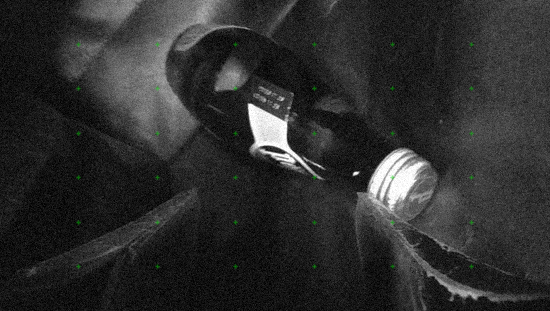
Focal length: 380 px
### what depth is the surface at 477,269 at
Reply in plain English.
From the viewpoint of this photo, the surface at 477,269 is 0.078 metres away.

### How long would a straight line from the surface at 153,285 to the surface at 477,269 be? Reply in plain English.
The distance of the surface at 153,285 from the surface at 477,269 is about 0.078 metres.

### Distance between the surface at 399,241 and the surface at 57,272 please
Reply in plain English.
The distance of the surface at 399,241 from the surface at 57,272 is about 0.075 metres.

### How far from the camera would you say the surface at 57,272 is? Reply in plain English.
The surface at 57,272 sits 0.074 metres from the camera.

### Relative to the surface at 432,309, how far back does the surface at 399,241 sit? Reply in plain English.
The extra depth of the surface at 399,241 over the surface at 432,309 is 0.029 metres.

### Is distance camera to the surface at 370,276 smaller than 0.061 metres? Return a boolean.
false

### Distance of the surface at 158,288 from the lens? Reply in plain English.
Looking through the camera, the surface at 158,288 is about 0.105 metres away.

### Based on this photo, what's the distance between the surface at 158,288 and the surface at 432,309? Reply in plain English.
The estimated distance from the surface at 432,309 to the surface at 158,288 is 0.071 metres.

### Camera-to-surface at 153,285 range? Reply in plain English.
The depth of the surface at 153,285 is 0.101 metres.

